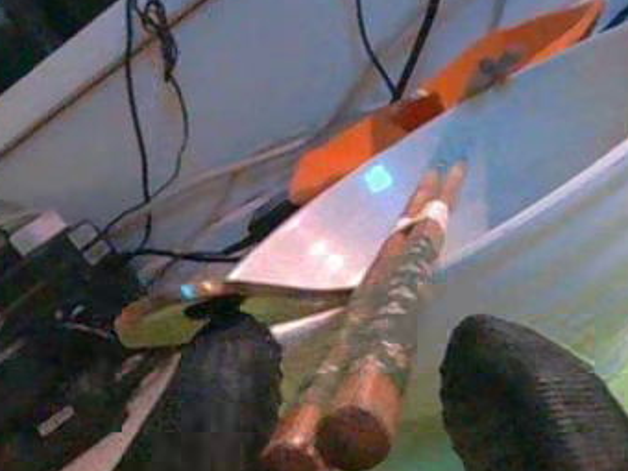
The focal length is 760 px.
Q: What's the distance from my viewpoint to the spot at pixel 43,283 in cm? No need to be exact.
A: 61 centimetres.
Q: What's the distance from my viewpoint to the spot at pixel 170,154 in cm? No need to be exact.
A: 66 centimetres.
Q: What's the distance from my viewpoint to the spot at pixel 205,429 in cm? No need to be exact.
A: 7 centimetres.
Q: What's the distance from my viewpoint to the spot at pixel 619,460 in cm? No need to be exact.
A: 6 centimetres.
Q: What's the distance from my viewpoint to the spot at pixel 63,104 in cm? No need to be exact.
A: 65 centimetres.
